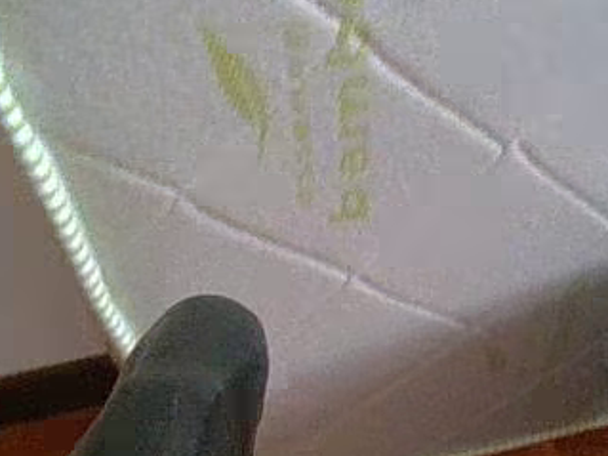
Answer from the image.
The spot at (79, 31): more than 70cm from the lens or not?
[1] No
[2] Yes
[1] No
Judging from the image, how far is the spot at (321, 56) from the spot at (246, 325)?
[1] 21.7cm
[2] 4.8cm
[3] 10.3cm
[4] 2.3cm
[1] 21.7cm
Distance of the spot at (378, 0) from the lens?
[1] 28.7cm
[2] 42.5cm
[1] 28.7cm
